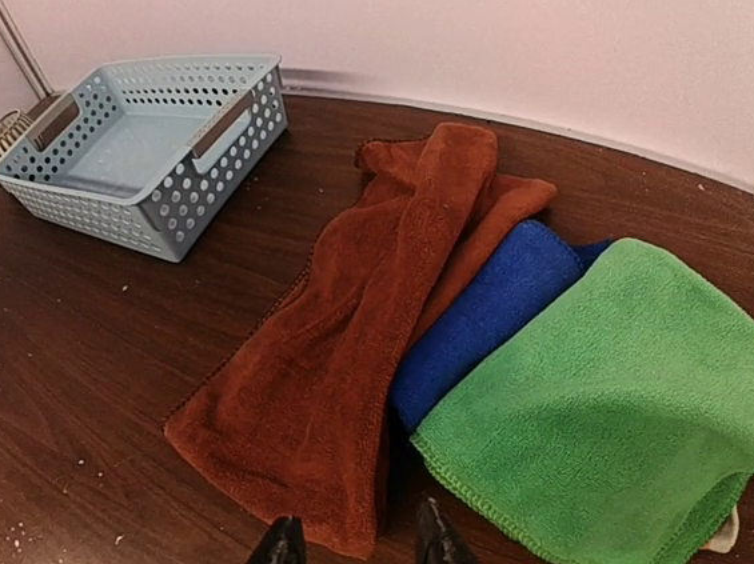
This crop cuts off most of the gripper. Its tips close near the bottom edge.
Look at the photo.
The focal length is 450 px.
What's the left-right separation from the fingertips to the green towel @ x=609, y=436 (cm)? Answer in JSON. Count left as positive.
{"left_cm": -10.8}
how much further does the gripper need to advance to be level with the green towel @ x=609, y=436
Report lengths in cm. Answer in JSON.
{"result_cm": 6.6}
